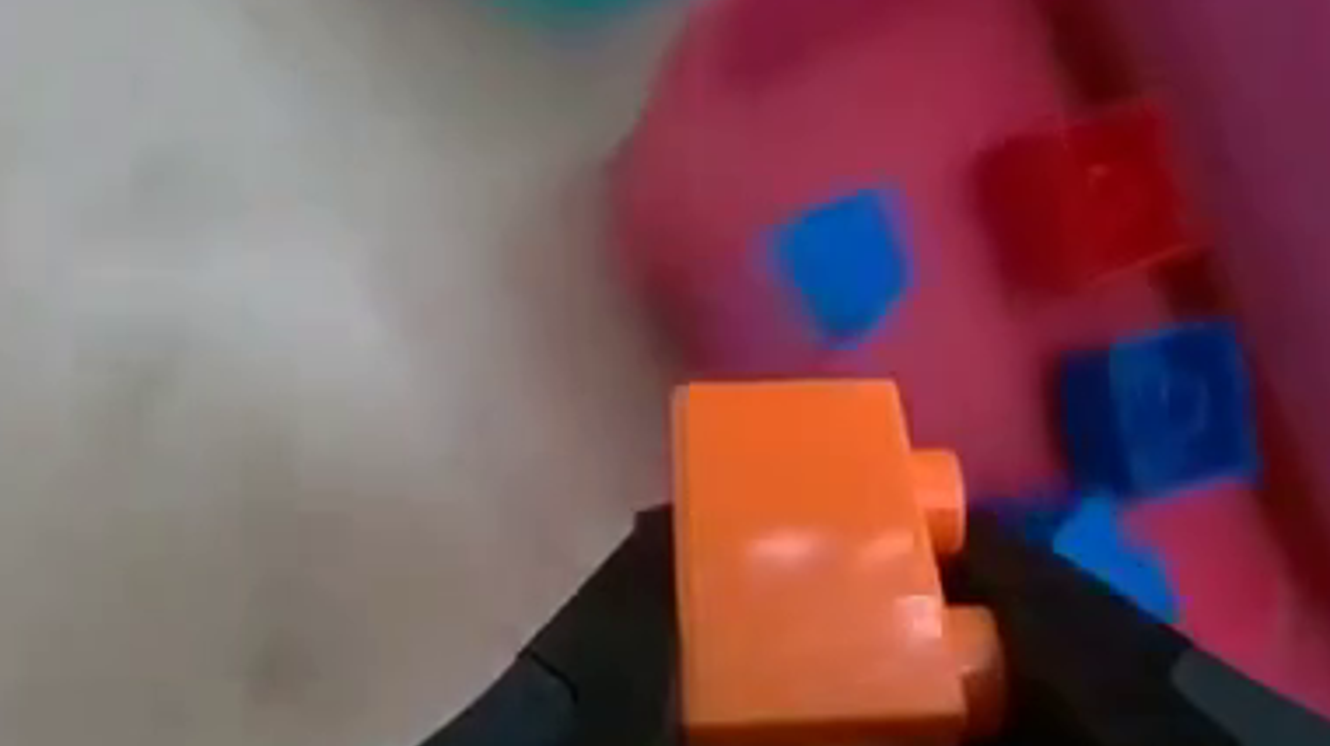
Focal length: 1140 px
**Question:** Can you confirm whether the blue block at (1160, 432) is wider than 3.5 inches? Yes or no?
**Answer:** no

**Question:** Tell me which way the blue block at (1160, 432) should move sideways to be centred in the frame.
**Answer:** left

